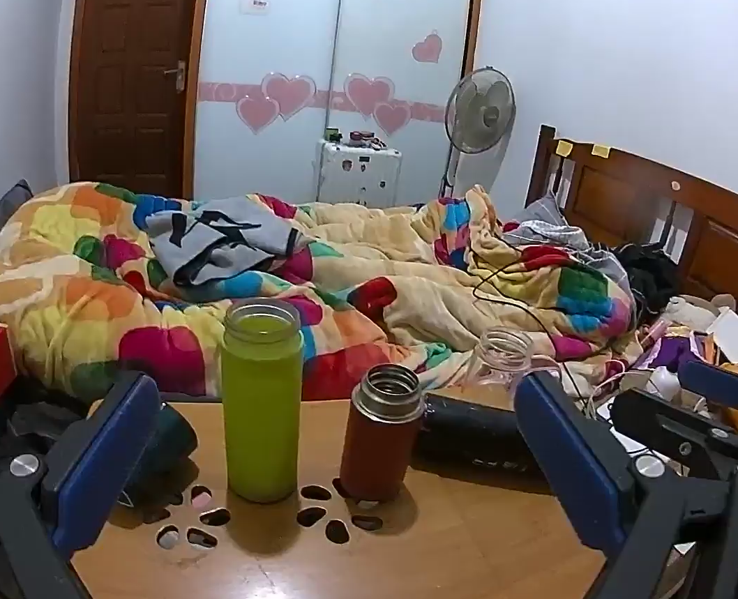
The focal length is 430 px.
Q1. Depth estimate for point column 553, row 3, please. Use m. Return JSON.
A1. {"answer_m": 1.506}

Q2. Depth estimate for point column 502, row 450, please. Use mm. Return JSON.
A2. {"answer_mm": 397}

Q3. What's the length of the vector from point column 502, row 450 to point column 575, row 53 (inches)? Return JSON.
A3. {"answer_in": 69.3}

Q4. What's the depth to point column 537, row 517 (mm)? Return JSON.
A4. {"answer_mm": 366}

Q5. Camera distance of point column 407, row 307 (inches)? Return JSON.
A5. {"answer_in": 31.9}

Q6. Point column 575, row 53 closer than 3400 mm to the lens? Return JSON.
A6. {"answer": true}

